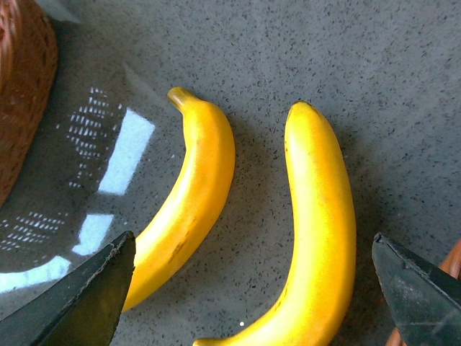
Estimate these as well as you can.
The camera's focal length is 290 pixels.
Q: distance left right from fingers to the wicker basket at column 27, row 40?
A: 17.4 cm left.
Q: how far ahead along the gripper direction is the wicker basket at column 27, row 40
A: 17.9 cm.
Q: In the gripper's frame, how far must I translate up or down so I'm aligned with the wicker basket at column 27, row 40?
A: 5.0 cm up.
